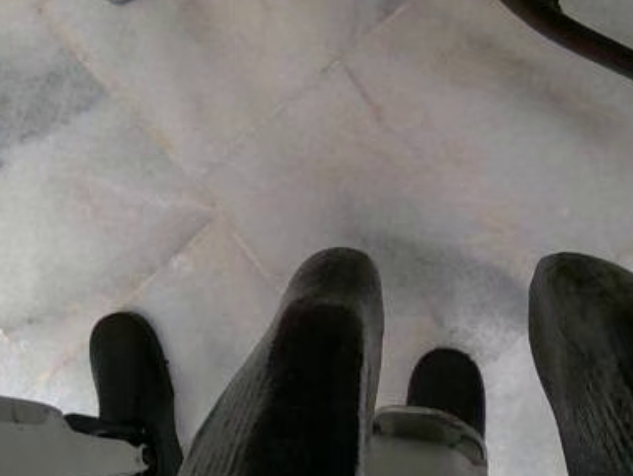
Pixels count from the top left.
<question>Tell me the distance between the camera and the point at (149,281). Roughly is fine. Reply in plain English.</question>
<answer>The point at (149,281) sits about 0.69 m away.</answer>
<question>Not the pixel distance, the real one: how far is the tiled floor at (38,118) from the point at (269,111)? Roughly is fine. Reply in plain English.</question>
<answer>About 0.26 m.</answer>
<question>What distance is the tiled floor at (38,118) from the camera at? Roughly is fine. Reply in plain English.</question>
<answer>Close to 0.74 m.</answer>
<question>From where this photo was taken, how far away is the point at (348,148)? Roughly is fine. Reply in plain English.</question>
<answer>0.67 m.</answer>
<question>So how far is the point at (209,213) from the point at (441,347)? Roughly is fine. Reply in plain English.</question>
<answer>approx 0.27 m</answer>
